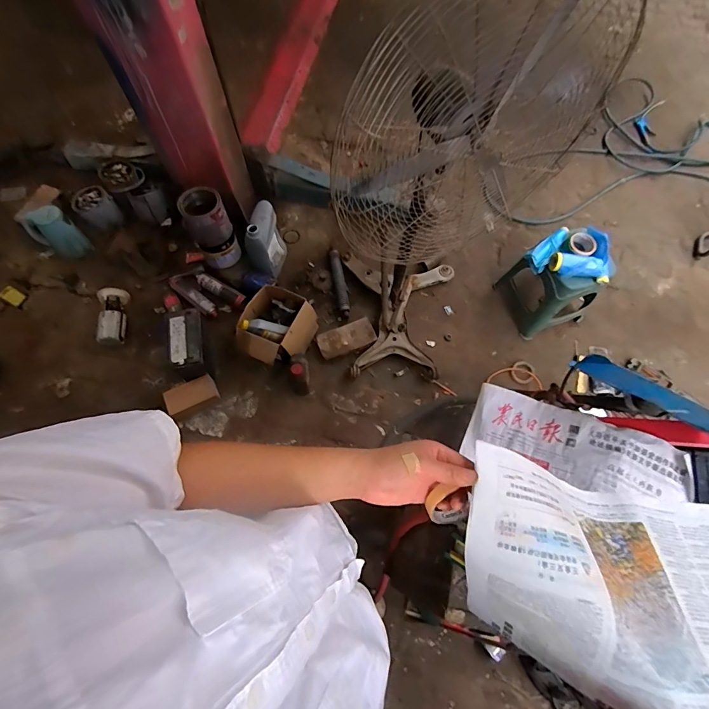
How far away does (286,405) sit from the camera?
5.112ft

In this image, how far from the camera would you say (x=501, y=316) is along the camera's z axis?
171.2 cm

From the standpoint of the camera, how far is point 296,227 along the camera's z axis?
1.898 meters

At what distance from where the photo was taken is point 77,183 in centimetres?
187.0

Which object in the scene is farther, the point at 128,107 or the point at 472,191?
the point at 128,107

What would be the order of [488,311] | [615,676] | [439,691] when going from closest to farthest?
[615,676], [439,691], [488,311]

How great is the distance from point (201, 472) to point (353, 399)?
1187 millimetres

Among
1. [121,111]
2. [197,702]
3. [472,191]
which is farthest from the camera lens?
[121,111]

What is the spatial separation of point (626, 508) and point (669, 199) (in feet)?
7.049

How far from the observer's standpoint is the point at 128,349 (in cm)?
165.4

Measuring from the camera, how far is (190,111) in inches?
50.42

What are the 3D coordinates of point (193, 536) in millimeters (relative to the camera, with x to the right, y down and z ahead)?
(-102, 116, 245)

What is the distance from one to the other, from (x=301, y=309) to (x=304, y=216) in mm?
617

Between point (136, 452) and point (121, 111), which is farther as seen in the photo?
point (121, 111)

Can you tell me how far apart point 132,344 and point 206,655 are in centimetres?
171.4

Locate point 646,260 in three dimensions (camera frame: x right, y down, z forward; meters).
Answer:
(1.368, -0.442, 1.807)

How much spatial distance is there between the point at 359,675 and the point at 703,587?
41.5 cm

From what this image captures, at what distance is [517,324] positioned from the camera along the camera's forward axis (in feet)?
5.521

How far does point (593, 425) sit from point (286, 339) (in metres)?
1.075

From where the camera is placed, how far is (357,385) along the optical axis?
1576mm

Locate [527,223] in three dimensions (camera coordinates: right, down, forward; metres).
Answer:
(0.851, -0.642, 1.894)

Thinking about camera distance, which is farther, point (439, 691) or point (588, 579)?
point (439, 691)

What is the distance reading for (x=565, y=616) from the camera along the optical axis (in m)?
0.373
